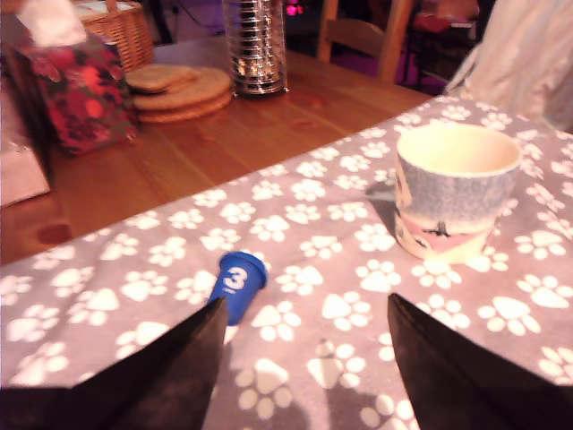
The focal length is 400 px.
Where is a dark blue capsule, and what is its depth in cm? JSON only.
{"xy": [237, 282], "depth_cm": 26.2}
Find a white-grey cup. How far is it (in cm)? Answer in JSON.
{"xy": [457, 193], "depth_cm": 26.1}
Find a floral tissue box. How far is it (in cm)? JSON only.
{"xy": [79, 90], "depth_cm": 47.1}
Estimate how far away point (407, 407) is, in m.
0.214
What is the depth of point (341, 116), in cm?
55.5
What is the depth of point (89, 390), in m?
0.065
